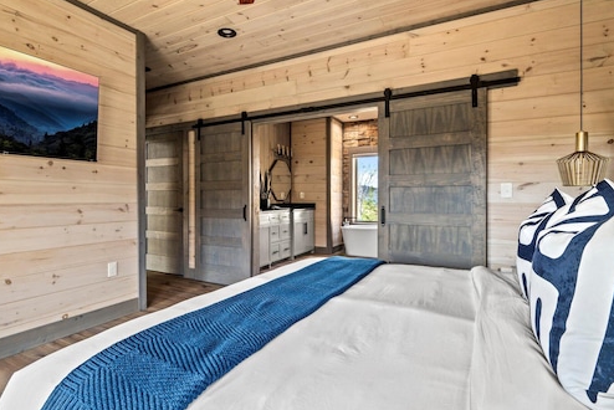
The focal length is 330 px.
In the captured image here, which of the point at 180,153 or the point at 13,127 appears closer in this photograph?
the point at 13,127

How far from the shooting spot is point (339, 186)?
6.60m

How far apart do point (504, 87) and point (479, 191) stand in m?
0.88

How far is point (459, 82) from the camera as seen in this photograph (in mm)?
2977

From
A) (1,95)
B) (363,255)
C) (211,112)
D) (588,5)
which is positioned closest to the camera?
(1,95)

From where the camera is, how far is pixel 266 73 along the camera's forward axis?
3838 mm

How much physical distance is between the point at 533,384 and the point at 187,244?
166 inches

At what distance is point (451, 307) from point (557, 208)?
59 cm

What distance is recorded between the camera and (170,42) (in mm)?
3335

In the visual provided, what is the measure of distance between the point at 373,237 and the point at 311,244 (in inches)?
45.5

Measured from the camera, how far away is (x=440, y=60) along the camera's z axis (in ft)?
10.0

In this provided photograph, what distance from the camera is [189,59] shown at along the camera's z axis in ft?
12.2

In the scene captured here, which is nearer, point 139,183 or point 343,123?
point 139,183

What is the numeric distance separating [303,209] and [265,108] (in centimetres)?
242

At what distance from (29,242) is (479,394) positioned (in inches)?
113

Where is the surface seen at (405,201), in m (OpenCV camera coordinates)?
(0.92, -0.03, 3.21)

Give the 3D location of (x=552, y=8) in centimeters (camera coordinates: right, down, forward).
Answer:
(192, -156, 275)

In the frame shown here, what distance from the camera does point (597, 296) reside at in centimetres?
73

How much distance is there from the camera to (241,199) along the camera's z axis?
4004mm

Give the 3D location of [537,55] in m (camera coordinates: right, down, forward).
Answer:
(1.83, -1.20, 2.79)

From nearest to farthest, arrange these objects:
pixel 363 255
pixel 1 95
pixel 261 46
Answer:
1. pixel 1 95
2. pixel 261 46
3. pixel 363 255

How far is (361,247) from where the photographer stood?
5843 millimetres

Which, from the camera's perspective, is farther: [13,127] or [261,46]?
[261,46]
